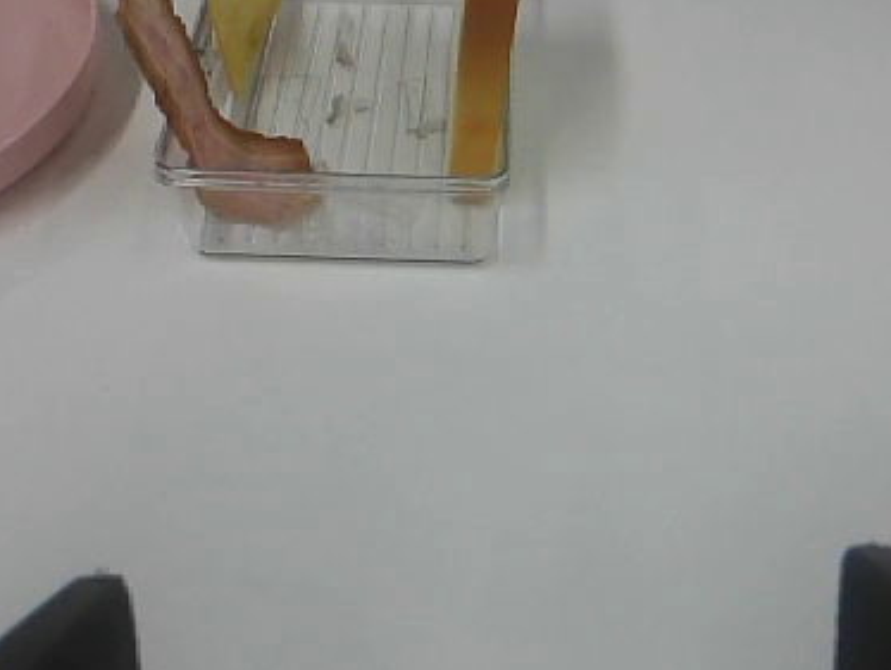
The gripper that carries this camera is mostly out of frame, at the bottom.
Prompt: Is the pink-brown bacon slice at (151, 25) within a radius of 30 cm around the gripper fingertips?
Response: no

